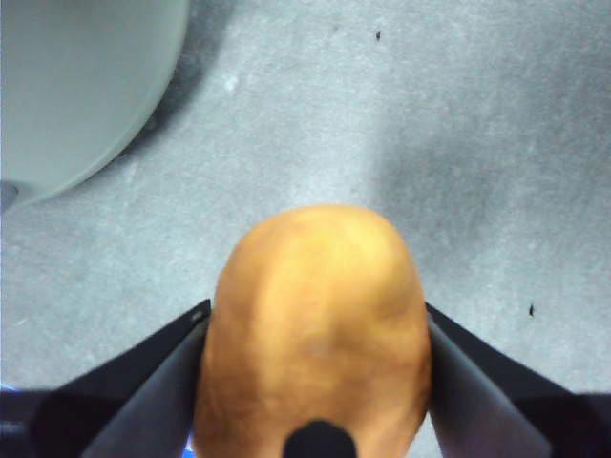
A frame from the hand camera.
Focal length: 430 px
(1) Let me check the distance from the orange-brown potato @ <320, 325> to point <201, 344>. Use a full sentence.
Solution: distance from the orange-brown potato @ <320, 325> to point <201, 344> is roughly 4.2 centimetres
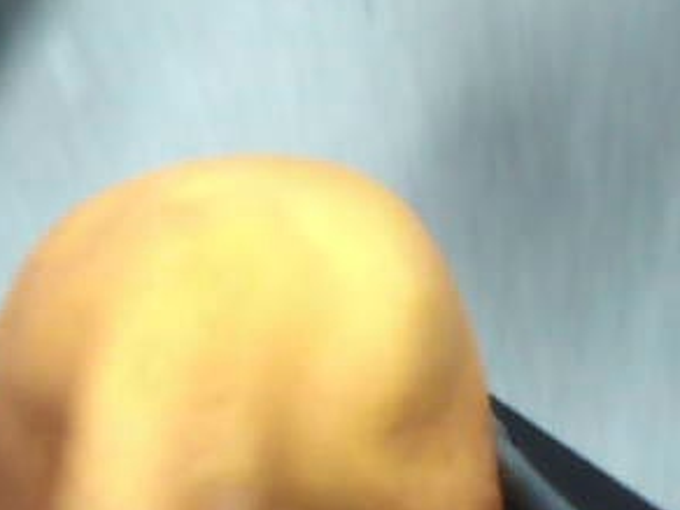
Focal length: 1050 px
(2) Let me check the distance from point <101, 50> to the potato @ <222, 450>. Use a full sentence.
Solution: distance from point <101, 50> to the potato @ <222, 450> is roughly 22.6 centimetres
